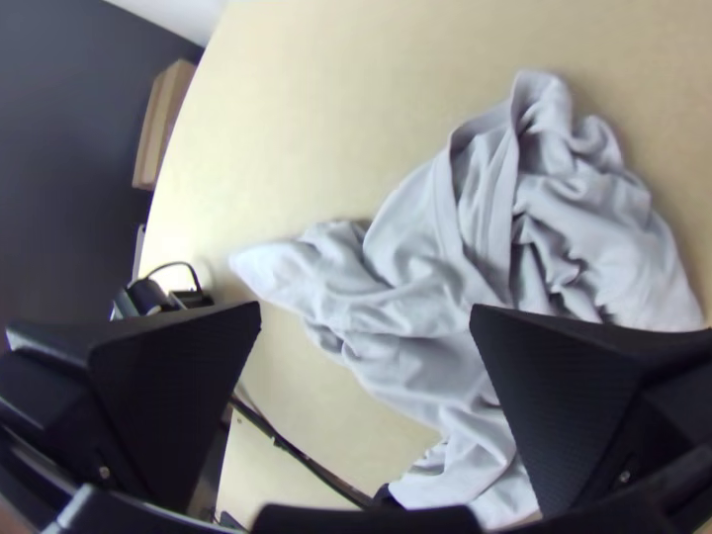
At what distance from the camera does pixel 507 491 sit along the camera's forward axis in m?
0.247

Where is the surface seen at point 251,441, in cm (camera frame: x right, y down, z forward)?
(-15.0, 25.6, 43.0)

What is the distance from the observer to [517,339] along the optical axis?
8.0cm

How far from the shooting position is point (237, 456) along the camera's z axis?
449mm

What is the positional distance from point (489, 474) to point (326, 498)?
23.3cm

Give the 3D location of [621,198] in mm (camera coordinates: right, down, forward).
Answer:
(190, -43, 185)

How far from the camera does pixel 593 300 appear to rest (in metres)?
0.215

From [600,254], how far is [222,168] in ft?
1.526

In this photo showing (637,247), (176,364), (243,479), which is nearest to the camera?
(176,364)

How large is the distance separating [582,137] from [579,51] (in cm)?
10.6

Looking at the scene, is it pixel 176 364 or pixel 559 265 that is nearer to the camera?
pixel 176 364

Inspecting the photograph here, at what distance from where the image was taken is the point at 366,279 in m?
0.300

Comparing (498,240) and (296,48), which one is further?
(296,48)

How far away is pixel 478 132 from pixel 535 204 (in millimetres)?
87

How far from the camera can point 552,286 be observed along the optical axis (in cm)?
22.2

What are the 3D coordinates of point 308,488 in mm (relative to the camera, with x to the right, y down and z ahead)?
(-65, 299, 382)

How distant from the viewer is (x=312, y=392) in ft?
1.212

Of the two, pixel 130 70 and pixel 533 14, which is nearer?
pixel 533 14

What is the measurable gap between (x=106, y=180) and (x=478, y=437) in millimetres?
1570

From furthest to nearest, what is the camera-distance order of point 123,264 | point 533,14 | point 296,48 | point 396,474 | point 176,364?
point 123,264, point 296,48, point 396,474, point 533,14, point 176,364

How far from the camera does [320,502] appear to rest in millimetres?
372

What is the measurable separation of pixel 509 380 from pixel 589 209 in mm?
173

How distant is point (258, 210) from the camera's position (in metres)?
0.406
